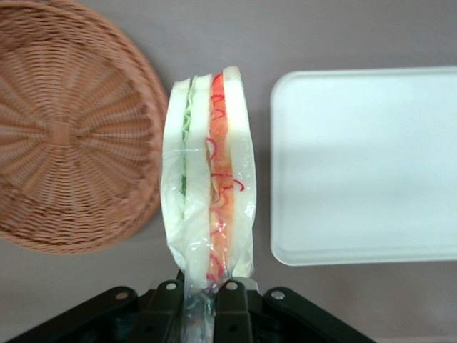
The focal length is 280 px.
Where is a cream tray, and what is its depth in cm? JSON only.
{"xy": [364, 164], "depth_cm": 37.4}
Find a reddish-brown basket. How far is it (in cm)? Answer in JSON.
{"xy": [68, 129], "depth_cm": 34.6}
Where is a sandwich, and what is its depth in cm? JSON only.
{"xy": [208, 186], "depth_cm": 14.0}
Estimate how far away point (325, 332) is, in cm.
8.8
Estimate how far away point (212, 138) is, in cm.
15.2
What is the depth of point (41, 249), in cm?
34.7
